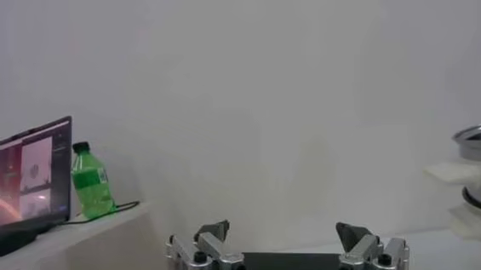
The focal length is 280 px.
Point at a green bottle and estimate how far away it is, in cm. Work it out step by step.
Location: (89, 177)
Endpoints: (78, 142), (101, 213)
Size in pixels = √((101 - 78)² + (213 - 142)²) = 75 px
Real size ≈ 16.3 cm
Distance = focal length × real size / size in pixels = 280 × 16.3 / 75 = 60.9 cm
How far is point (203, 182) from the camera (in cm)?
75.4
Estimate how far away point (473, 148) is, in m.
0.290
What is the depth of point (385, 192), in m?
0.616
